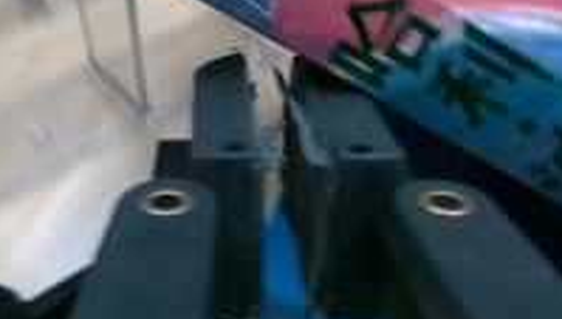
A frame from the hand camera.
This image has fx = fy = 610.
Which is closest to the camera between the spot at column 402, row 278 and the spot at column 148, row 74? the spot at column 402, row 278
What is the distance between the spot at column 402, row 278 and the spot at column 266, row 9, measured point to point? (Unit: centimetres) 4.9 cm
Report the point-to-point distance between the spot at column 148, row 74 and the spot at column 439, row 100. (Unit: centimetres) 19.5 cm
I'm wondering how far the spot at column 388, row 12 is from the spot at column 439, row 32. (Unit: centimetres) 0.9 cm
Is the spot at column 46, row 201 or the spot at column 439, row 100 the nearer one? the spot at column 439, row 100
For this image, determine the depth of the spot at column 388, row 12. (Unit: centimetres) 9.9 cm
